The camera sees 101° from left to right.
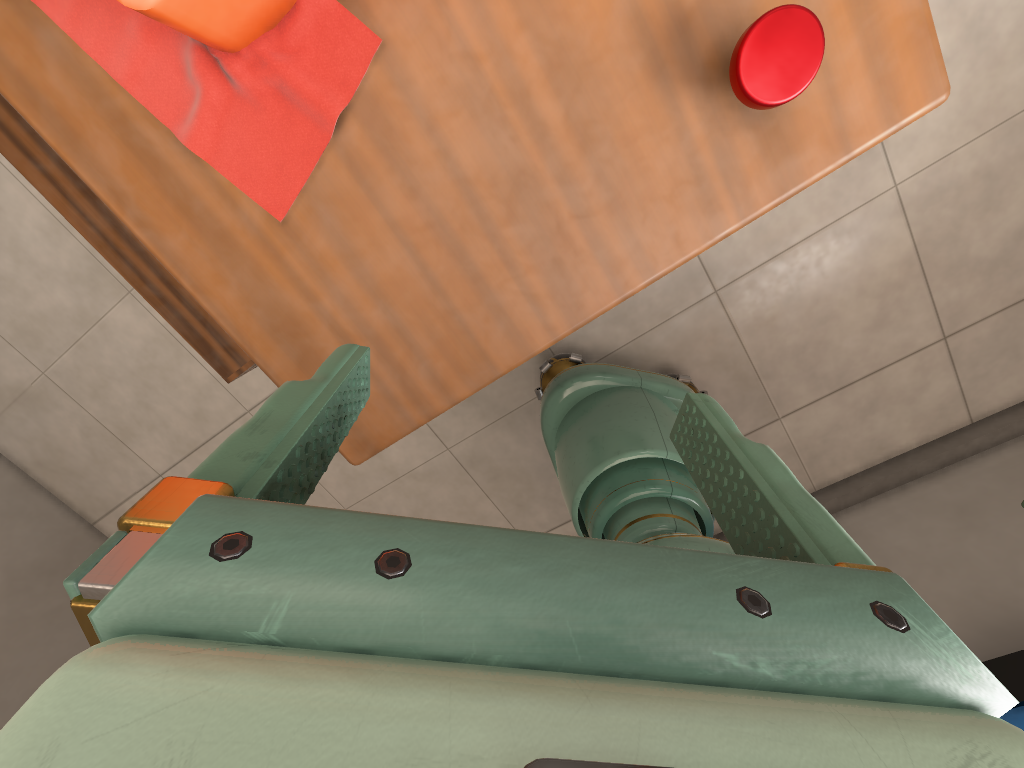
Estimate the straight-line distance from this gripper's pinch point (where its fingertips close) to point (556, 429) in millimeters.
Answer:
1022

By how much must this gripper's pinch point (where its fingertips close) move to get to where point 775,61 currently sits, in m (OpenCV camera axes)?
(0.212, -0.270, 0.200)

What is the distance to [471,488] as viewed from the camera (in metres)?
1.57

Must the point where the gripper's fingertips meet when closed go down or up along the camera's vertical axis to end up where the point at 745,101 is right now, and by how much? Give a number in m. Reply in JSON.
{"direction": "up", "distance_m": 0.250}

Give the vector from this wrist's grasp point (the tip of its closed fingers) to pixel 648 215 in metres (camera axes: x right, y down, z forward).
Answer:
(0.142, -0.186, 0.310)

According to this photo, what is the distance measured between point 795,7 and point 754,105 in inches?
2.63

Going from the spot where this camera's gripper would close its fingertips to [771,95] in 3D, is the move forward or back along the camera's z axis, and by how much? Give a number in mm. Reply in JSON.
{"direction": "forward", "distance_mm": 209}

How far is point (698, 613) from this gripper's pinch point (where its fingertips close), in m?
0.10

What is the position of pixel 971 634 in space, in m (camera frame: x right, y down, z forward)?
(1.113, 0.607, 1.031)

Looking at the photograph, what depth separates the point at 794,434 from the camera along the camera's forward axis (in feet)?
4.65

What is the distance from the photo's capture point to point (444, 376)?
54.8 cm

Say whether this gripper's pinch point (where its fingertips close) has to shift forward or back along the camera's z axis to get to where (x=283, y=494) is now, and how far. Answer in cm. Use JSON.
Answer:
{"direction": "back", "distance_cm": 6.3}

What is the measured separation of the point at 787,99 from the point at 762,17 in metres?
0.07

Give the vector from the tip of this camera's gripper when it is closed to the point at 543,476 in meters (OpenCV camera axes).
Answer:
(0.108, 0.329, 1.380)

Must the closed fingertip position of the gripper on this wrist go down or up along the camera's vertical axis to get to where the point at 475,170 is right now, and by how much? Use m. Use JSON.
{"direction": "up", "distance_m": 0.231}

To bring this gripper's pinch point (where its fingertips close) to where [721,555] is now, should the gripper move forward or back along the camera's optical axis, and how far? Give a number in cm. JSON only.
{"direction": "back", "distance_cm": 8.6}

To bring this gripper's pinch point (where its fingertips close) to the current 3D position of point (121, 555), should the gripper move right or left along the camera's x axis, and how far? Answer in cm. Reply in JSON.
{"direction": "left", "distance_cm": 6.3}

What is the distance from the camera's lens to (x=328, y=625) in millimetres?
48

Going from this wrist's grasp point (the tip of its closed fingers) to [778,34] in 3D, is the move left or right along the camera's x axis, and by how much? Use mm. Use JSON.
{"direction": "right", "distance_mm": 210}

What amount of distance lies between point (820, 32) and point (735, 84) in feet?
0.22
